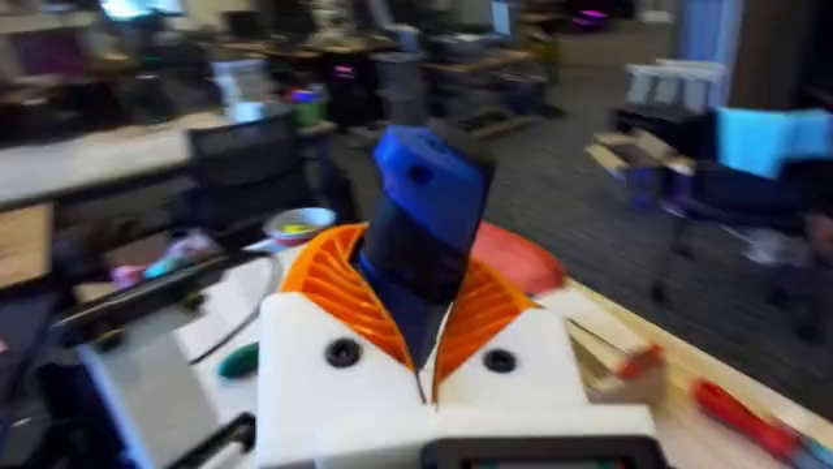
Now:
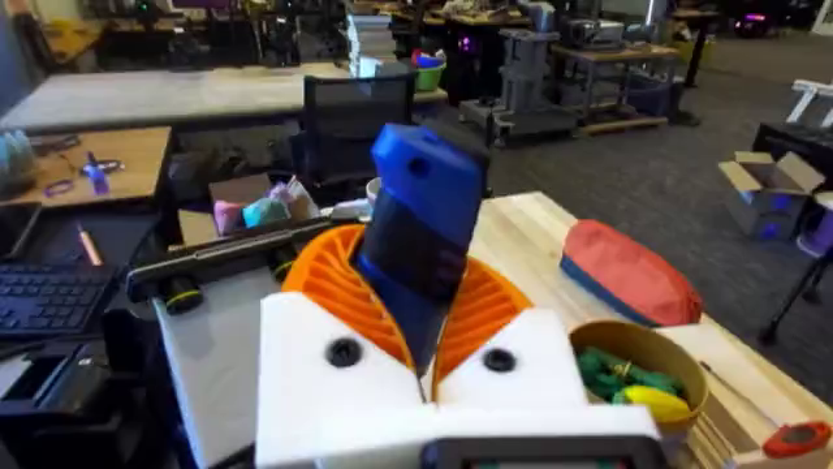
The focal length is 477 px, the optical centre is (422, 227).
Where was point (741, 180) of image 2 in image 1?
[607, 160]
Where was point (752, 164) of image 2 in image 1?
[618, 145]
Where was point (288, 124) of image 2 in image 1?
[176, 180]
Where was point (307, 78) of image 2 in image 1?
[189, 131]
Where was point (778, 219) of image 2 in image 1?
[645, 189]
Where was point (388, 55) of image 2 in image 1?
[269, 96]
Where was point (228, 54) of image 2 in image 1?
[93, 119]
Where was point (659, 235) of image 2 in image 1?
[551, 220]
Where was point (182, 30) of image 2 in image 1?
[40, 100]
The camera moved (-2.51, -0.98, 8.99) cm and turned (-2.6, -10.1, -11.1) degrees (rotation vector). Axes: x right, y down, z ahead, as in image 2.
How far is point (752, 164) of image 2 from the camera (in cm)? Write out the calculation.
In image 1: (618, 145)
Lens distortion: small
Corrected for the turn = (618, 145) rotated by (2.6, 10.1, 11.1) degrees = (743, 166)
Parallax in x = 743 - 752 = -9 px, too small to triangulate
Depth ≈ 295.0 cm
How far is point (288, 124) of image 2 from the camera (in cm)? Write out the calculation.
In image 1: (176, 180)
Lens distortion: small
Corrected for the turn = (176, 180) rotated by (2.6, 10.1, 11.1) degrees = (287, 126)
Parallax in y = 126 - 124 = 2 px, too small to triangulate
Depth ≈ 220.0 cm
